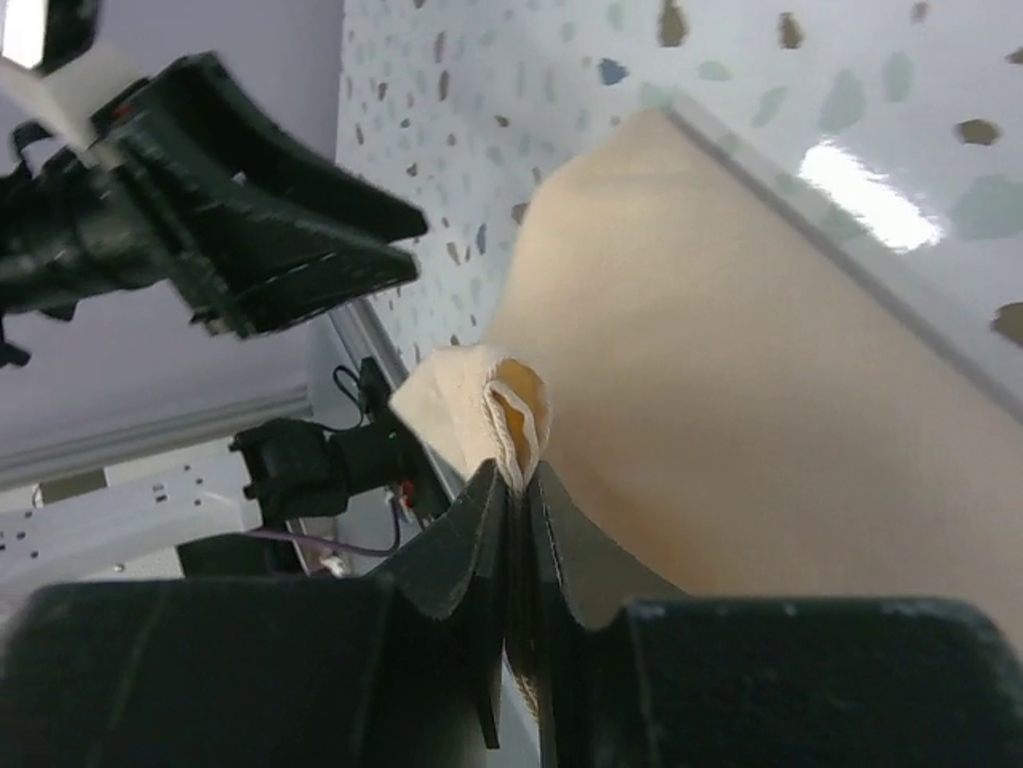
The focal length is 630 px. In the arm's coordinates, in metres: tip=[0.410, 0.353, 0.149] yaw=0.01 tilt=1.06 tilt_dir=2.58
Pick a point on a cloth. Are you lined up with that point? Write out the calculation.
Cloth: at (758, 431)
Going straight down, the gripper lands at: (801, 377)
Gap right in the picture ≈ -0.006 m
Gap up in the picture ≈ -0.018 m
Picture right, in the arm's axes = (cos(yaw), sin(yaw)) = (cos(0.01), sin(0.01)) = (1.000, 0.010)
Picture up, in the arm's axes = (-sin(yaw), cos(yaw)) = (-0.010, 1.000)
Move = gap right × picture right + gap up × picture up = -0.006 × (1.000, 0.010) + (-0.018) × (-0.010, 1.000) = (-0.006, -0.018) m
Goal = tip + move = (0.410, 0.353) + (-0.006, -0.018) = (0.404, 0.335) m
Distance to move = √((-0.006)² + (-0.018)²) = 0.019 m
Lined up (within 0.02 m)? 0.019 < 0.02, so yes
